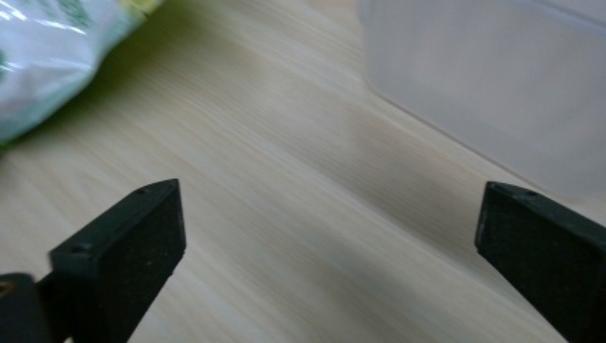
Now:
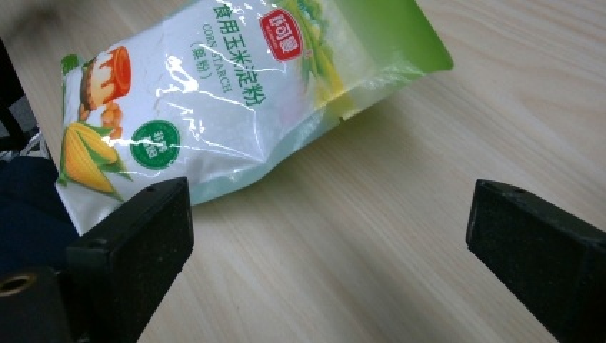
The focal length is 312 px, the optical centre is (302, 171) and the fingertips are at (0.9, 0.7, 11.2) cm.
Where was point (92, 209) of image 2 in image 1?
out of view
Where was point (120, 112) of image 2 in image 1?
out of view
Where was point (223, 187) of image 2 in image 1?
[58, 100]
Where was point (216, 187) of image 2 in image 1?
[51, 101]
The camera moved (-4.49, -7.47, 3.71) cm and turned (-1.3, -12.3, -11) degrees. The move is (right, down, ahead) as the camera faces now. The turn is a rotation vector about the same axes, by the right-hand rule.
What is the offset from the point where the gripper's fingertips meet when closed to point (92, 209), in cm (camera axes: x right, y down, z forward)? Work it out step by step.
Same point in image 1: out of view, so can't triangulate
Estimated depth ≈ 15.8 cm
Right of the camera ≈ -10.8 cm
Down from the camera ≈ 2.0 cm
From the fingertips = (right, down, depth) − fingertips = (-10.8, 2.0, 15.8) − (0.9, 0.7, 11.2) = (-11.7, 1.3, 4.6) cm
Between the fingers? no
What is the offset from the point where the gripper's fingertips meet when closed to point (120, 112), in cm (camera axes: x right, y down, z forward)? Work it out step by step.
Same point in image 1: out of view, so can't triangulate
Estimated depth ≈ 16.1 cm
Right of the camera = (x − centre x) × depth ÷ focal length = (120 − 302) × 16.1 ÷ 312 = -9.4 cm
Down from the camera = (y − centre y) × depth ÷ focal length = (112 − 171) × 16.1 ÷ 312 = -3.0 cm
From the fingertips = (right, down, depth) − fingertips = (-9.4, -3.0, 16.1) − (0.9, 0.7, 11.2) = (-10.3, -3.7, 4.9) cm
Between the fingers? no
